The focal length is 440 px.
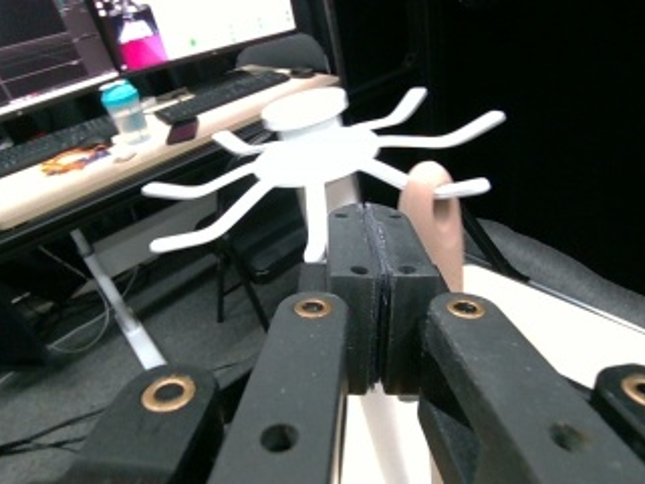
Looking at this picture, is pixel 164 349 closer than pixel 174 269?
Yes

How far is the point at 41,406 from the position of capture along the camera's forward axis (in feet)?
4.964

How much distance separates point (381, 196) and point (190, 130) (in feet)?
2.386

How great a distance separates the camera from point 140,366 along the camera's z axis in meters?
1.583

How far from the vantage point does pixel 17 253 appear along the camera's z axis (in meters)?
0.883

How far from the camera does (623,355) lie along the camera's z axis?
52.4 cm

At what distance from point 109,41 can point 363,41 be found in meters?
0.787

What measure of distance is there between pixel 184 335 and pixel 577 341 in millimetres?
1421

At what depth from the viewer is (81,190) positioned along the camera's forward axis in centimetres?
108.4

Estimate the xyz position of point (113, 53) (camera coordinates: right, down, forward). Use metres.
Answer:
(-0.657, -0.594, 1.389)

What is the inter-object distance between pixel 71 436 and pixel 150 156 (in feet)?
3.063

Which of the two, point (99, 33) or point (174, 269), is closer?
point (99, 33)

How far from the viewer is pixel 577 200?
1.315m

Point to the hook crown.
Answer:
[321, 152]

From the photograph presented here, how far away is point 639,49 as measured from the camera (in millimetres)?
980

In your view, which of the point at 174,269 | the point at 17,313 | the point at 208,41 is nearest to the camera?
the point at 17,313

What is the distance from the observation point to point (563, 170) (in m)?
1.297

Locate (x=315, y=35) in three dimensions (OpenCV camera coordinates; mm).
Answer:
(-28, -858, 1814)
